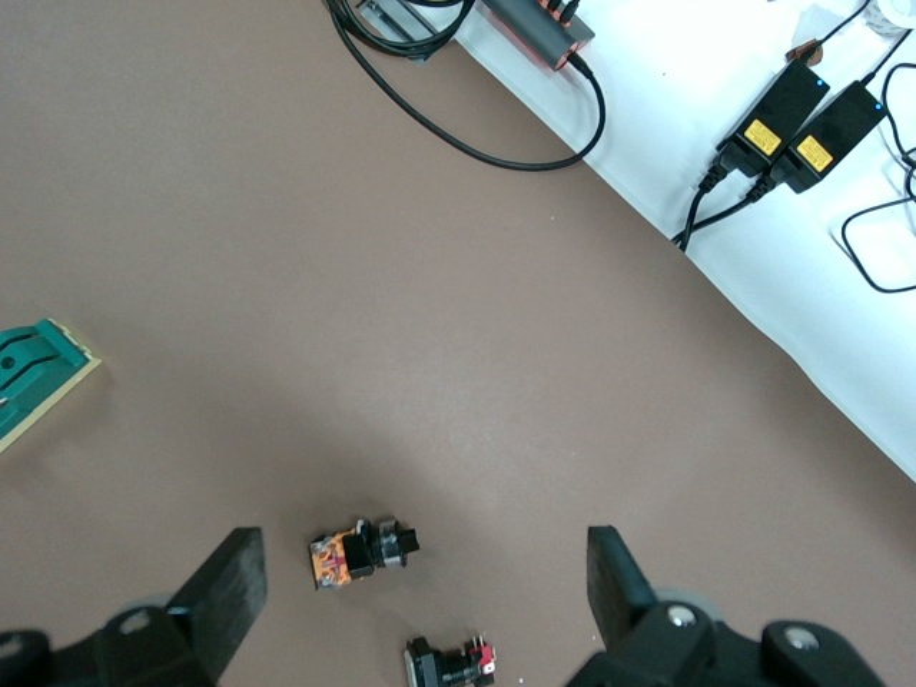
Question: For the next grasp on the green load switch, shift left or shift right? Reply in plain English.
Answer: The lateral correction needed for the green load switch is to the left.

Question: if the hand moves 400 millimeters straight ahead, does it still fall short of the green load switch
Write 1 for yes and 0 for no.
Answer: 0

